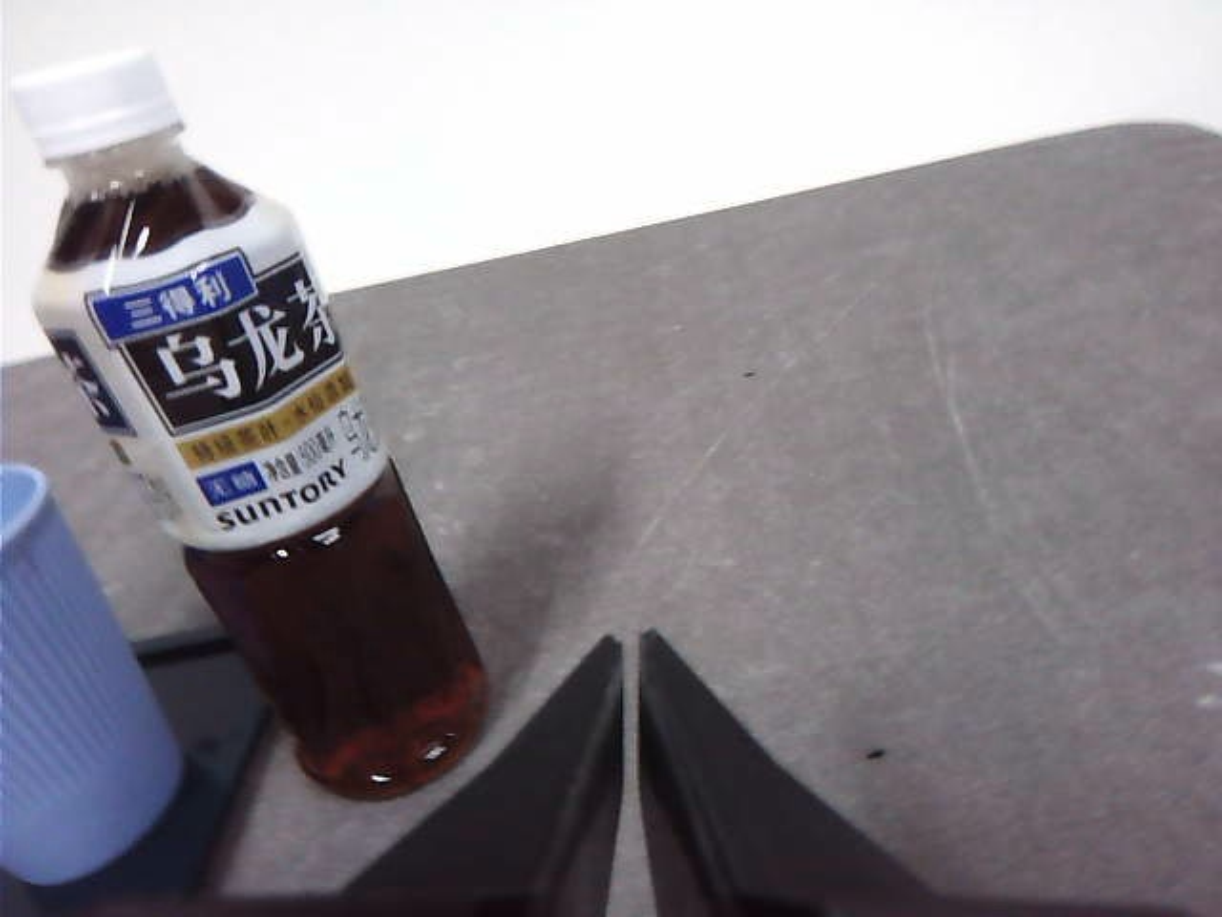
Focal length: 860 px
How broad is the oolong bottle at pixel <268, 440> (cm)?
Probably around 5.5 cm.

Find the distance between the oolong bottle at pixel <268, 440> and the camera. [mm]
205 mm from the camera.

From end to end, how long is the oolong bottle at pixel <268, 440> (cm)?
My estimate is 21.0 cm.

